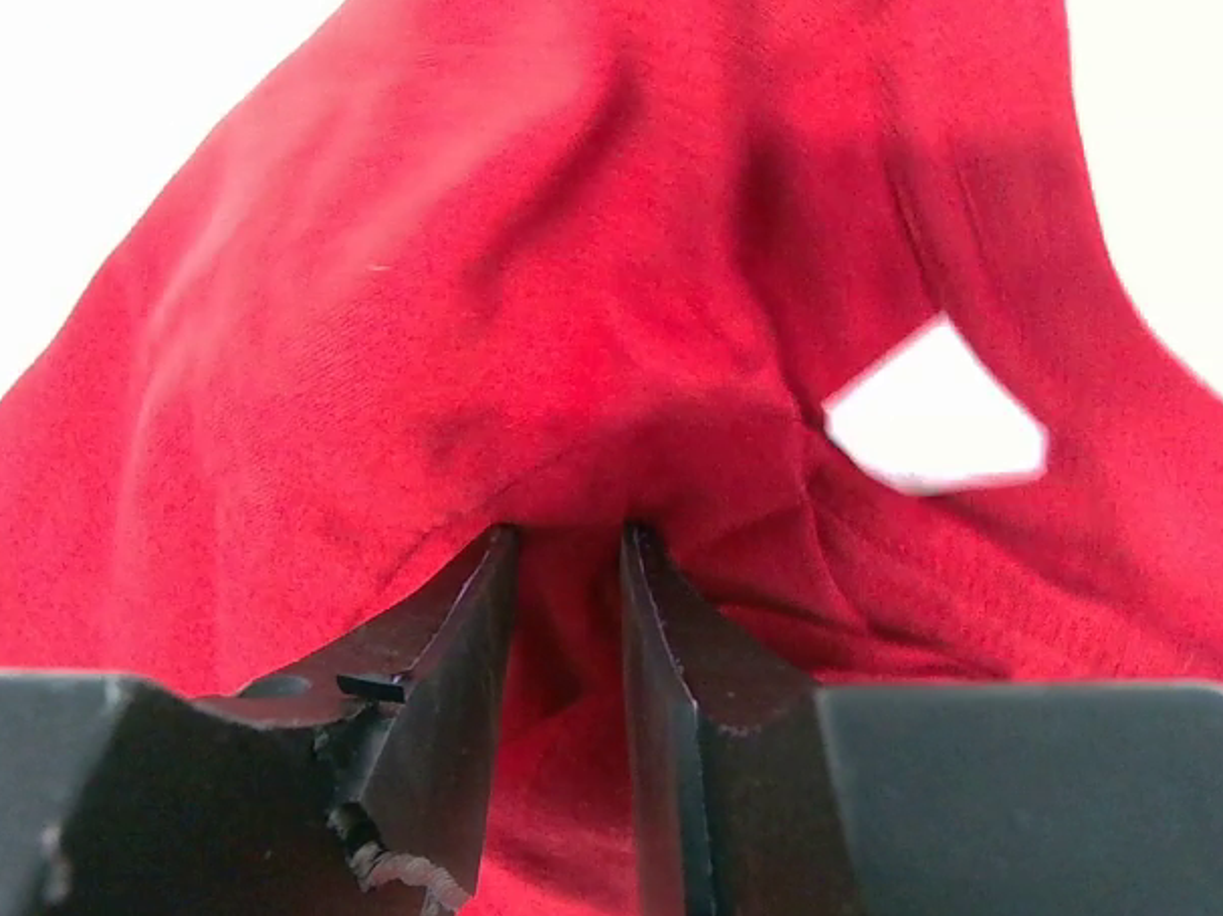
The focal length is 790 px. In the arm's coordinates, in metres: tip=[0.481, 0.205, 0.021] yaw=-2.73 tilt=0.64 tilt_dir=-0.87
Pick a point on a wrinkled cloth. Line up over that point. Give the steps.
Wrinkled cloth: at (543, 251)
Spot straight below the gripper: (566, 547)
Offset right in the image ≈ -0.004 m
Offset up in the image ≈ 0.054 m
Image right, in the arm's axes = (cos(yaw), sin(yaw)) = (cos(-2.73), sin(-2.73)) = (-0.916, -0.400)
Image up, in the arm's axes = (-sin(yaw), cos(yaw)) = (0.400, -0.916)
Move = offset right × image right + offset up × image up = -0.004 × (-0.916, -0.400) + 0.054 × (0.400, -0.916) = (0.025, -0.048) m
New position = tip + move = (0.481, 0.205) + (0.025, -0.048) = (0.506, 0.157) m
Length of the move = √(0.025² + (-0.048)²) = 0.054 m
Lined up to begin with (within 0.02 m)? 0.054 ≥ 0.02, so no
